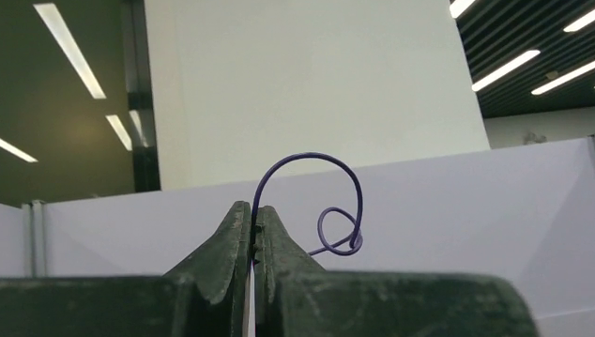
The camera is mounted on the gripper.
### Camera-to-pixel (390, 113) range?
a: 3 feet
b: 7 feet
a

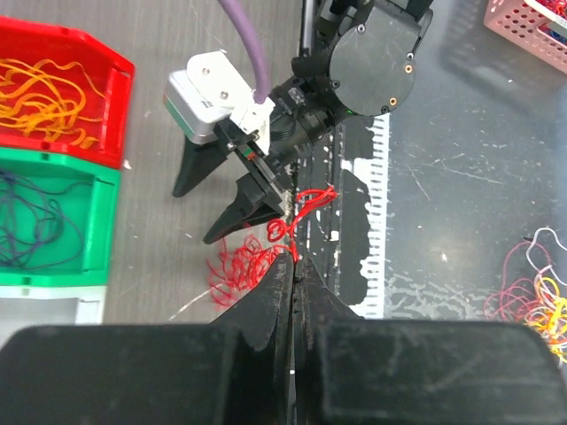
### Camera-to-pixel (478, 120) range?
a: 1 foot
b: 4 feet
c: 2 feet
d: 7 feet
c

